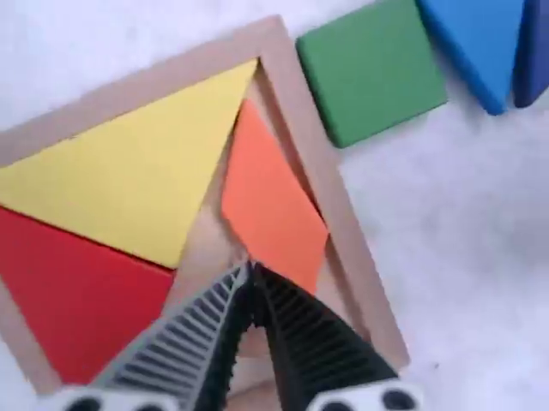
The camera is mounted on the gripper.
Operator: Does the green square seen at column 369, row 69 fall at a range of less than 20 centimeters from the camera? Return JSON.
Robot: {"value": true}
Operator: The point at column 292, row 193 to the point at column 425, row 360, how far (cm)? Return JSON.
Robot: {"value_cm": 7.7}
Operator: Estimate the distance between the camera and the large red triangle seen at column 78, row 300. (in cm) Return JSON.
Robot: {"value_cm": 12.0}
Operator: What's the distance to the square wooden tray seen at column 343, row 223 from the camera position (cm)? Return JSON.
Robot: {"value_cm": 12.0}
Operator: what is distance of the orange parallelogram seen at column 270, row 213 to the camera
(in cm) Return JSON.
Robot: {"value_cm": 11.9}
